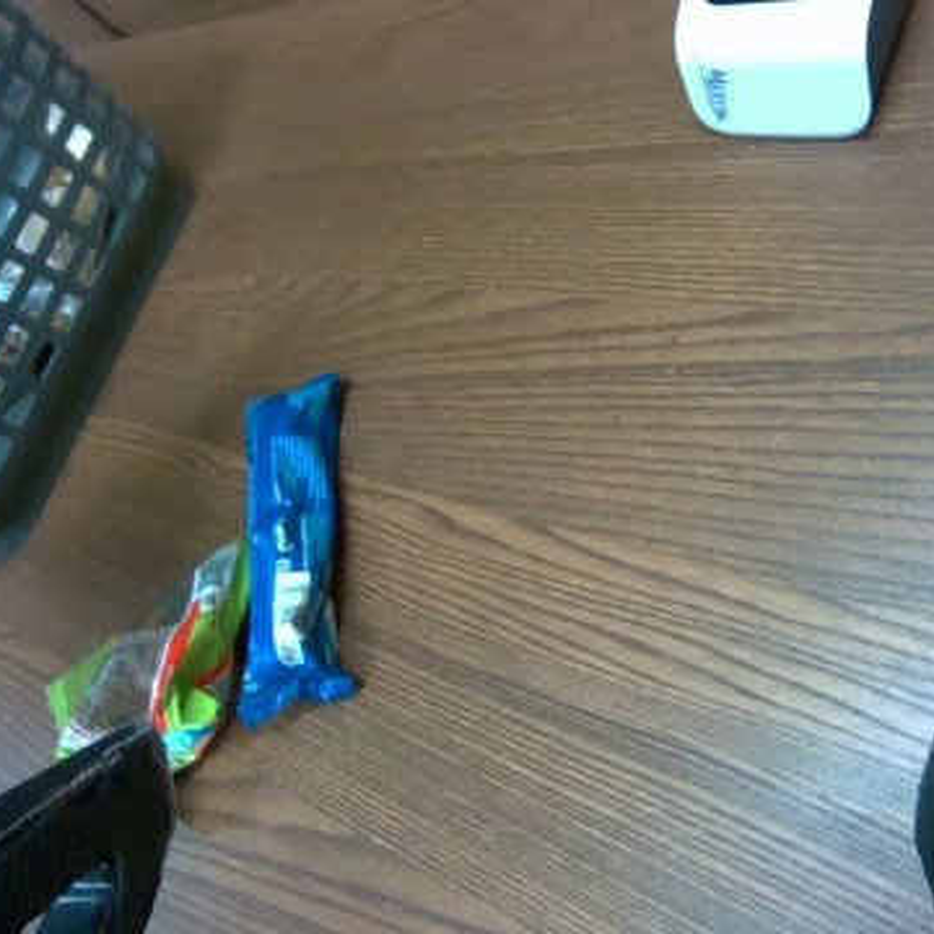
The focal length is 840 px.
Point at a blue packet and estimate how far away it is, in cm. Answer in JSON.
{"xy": [297, 673], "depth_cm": 40.5}
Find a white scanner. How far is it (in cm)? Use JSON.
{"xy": [782, 55], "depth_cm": 36.3}
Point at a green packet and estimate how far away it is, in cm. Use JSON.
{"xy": [151, 678], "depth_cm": 41.4}
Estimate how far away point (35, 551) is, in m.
0.603
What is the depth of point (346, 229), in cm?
55.5
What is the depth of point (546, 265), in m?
0.457
